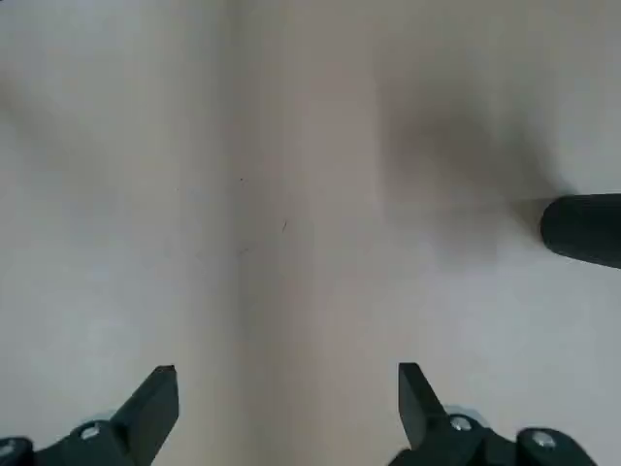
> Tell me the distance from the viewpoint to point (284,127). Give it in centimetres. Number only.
58.1
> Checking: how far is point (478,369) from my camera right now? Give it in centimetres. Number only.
60.4
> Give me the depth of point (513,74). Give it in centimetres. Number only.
56.4
